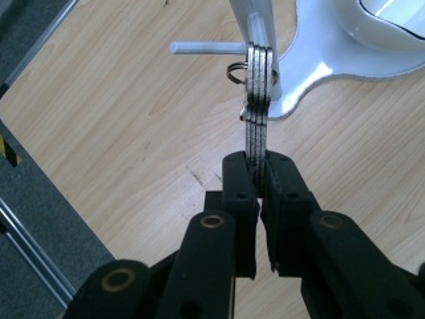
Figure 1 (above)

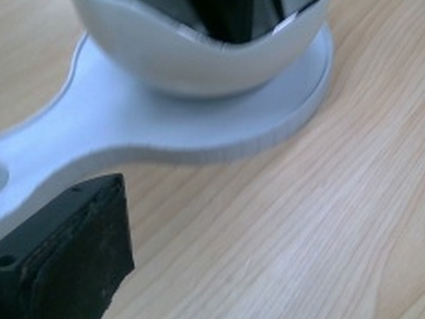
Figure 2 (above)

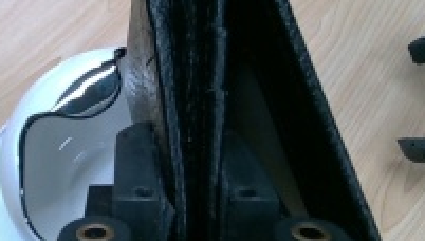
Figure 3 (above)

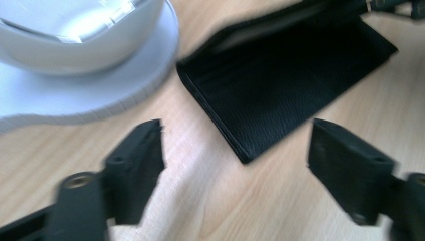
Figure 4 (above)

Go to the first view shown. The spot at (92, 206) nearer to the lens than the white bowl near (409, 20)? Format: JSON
{"value": false}

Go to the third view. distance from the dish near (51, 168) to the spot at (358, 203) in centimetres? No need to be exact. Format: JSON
{"value_cm": 18}

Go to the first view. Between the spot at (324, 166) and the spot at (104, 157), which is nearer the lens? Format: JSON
{"value": "spot at (324, 166)"}

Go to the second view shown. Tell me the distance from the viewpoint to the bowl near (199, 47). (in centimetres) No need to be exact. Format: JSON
{"value_cm": 18}

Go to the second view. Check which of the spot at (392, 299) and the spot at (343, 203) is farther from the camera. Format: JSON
{"value": "spot at (343, 203)"}

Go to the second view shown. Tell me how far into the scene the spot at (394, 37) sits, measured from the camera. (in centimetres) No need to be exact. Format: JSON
{"value_cm": 27}

